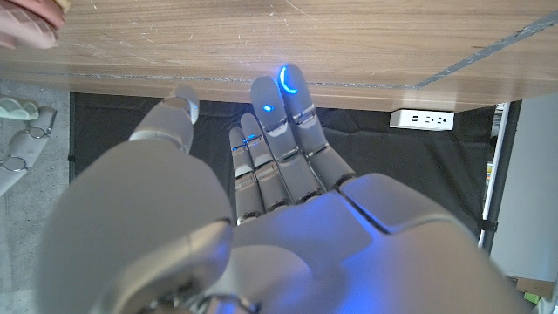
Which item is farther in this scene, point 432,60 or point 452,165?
point 452,165

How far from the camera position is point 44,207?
0.817 metres

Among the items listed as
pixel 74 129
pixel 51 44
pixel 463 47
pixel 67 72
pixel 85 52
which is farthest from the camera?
pixel 74 129

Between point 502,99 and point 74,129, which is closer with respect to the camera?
point 502,99

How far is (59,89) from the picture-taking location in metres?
0.775

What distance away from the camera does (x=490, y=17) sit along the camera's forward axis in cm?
17.2

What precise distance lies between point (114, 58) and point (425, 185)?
84.3 cm

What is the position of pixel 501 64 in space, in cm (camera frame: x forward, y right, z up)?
(25.5, 29.6, 11.6)

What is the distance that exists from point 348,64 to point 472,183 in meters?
0.581

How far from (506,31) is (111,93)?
1.029m

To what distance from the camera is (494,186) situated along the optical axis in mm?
525

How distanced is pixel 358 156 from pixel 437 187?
0.244 meters

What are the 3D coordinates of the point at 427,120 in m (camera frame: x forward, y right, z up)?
(0.550, 0.431, 0.106)

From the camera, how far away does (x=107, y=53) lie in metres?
0.343

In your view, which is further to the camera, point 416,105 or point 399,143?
point 399,143

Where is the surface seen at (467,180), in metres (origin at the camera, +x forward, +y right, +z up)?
(0.579, 0.573, -0.051)

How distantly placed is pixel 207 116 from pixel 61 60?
37.5 centimetres

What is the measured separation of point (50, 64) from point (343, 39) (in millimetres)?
642

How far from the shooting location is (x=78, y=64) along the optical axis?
1.404 feet

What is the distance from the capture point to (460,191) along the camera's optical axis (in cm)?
58.5

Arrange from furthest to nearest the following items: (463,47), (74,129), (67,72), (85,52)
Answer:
(74,129) > (67,72) > (85,52) > (463,47)

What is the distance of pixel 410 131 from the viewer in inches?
24.12

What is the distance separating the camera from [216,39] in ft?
0.847
